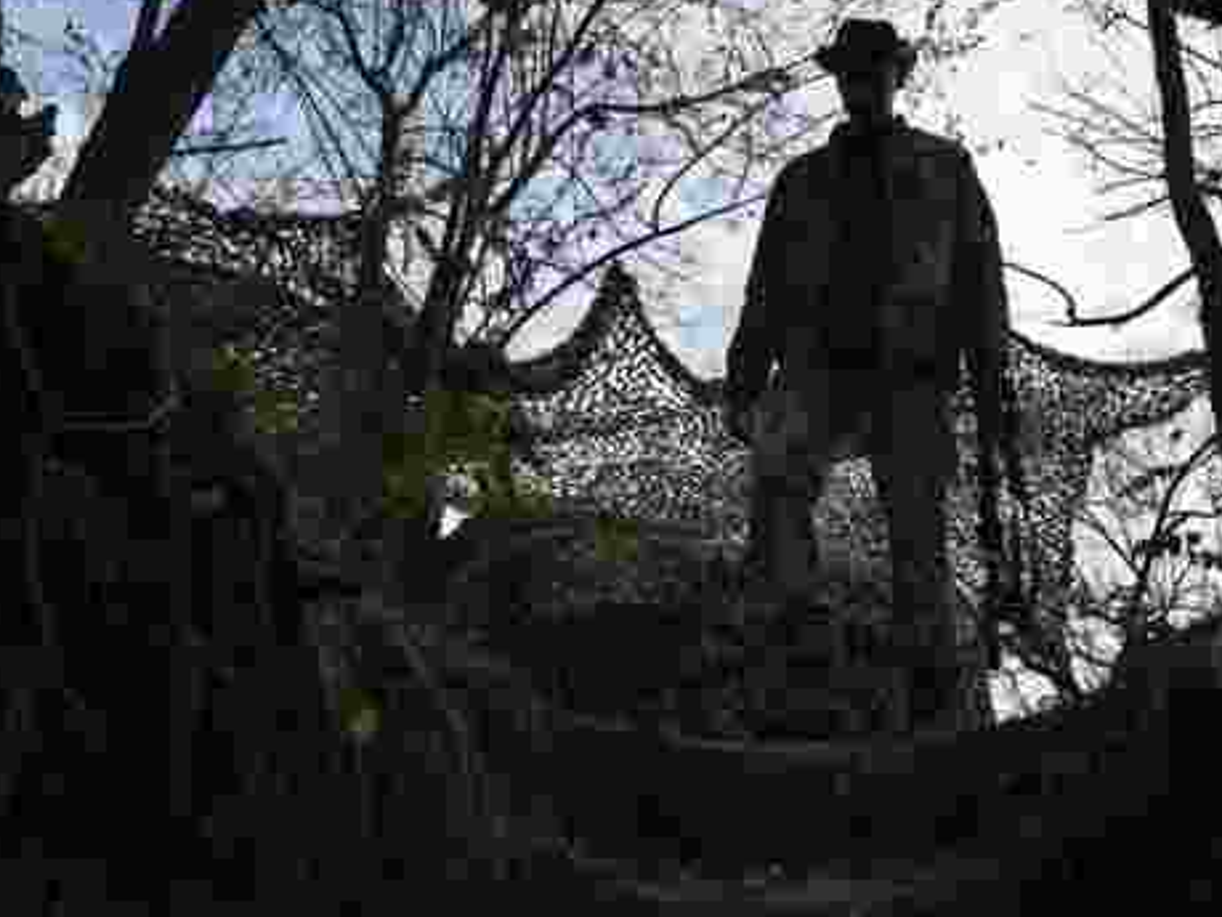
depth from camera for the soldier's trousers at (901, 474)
492.0 cm, roughly.
